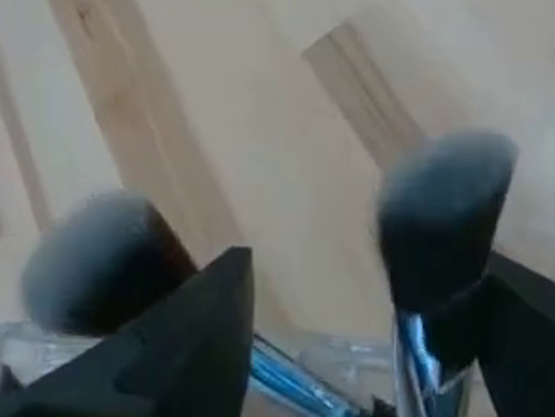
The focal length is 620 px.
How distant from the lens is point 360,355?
0.202m

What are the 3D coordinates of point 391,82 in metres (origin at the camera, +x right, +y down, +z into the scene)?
(0.042, -0.046, 0.223)

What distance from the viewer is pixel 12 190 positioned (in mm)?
282

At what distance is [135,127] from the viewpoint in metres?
0.264

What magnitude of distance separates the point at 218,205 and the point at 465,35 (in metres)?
0.111

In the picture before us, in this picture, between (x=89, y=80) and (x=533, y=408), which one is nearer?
(x=533, y=408)

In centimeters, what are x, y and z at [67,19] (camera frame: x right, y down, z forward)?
(-10.3, -9.2, 29.9)

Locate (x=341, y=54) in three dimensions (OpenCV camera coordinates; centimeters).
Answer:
(2.5, -6.0, 23.4)

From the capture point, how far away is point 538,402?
8.1 centimetres

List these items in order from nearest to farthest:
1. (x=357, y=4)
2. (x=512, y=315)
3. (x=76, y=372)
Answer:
(x=76, y=372) < (x=512, y=315) < (x=357, y=4)

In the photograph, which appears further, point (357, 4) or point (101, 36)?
point (101, 36)

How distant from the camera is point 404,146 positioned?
0.215 meters

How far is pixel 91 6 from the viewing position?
29.5 cm

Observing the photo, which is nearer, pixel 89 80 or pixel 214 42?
pixel 214 42

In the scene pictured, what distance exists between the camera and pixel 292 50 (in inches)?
9.60

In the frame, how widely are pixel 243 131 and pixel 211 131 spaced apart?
0.58 inches

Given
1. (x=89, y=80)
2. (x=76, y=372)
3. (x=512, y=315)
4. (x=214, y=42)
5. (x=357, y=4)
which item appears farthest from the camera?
(x=89, y=80)

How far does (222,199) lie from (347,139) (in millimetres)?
53

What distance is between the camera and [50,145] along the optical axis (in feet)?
0.921

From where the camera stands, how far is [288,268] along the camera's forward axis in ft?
0.721

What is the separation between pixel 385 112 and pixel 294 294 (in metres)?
0.072

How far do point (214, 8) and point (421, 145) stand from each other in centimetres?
11.4
